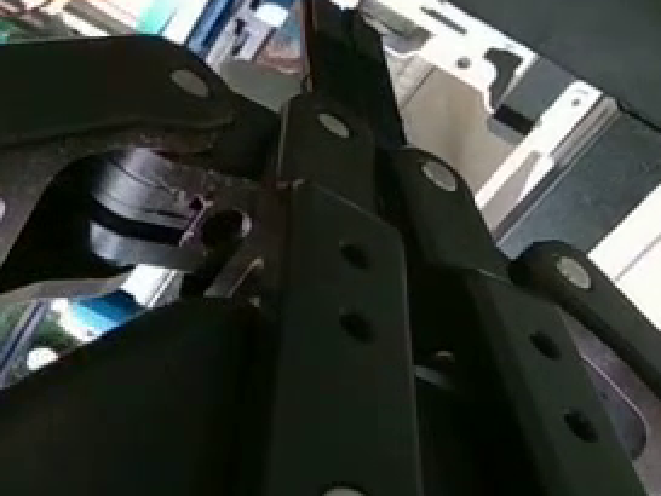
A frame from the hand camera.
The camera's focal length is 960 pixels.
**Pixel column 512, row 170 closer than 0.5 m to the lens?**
yes

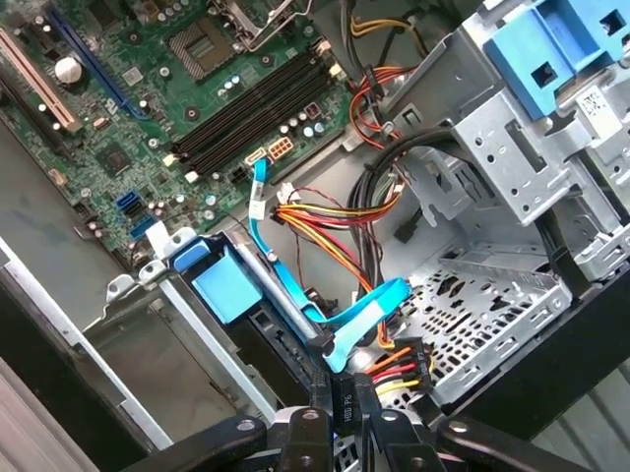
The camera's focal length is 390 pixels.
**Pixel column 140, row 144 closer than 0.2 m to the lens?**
no

